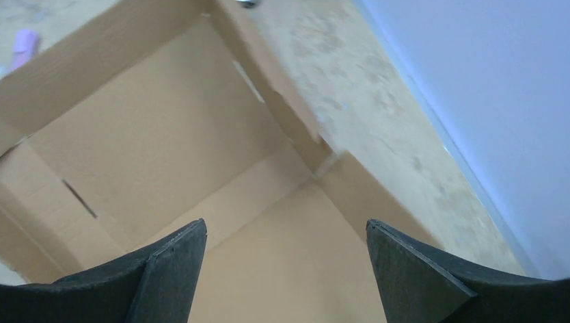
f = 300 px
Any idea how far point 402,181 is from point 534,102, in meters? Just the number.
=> 0.208
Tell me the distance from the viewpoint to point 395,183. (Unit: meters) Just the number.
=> 0.480
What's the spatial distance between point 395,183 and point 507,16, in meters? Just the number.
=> 0.279
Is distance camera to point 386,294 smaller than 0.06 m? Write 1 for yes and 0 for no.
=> 0
